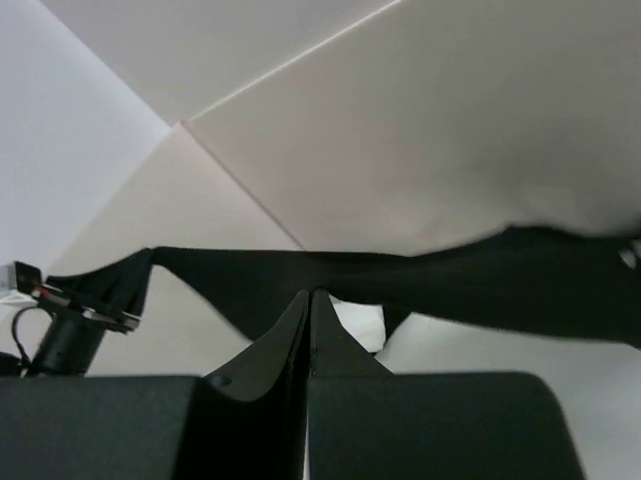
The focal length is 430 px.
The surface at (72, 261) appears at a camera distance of 29.2 inches.
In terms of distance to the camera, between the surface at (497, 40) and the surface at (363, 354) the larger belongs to the surface at (497, 40).
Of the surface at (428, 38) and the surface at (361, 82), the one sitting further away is the surface at (361, 82).
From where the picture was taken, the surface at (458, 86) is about 19.5 inches away.
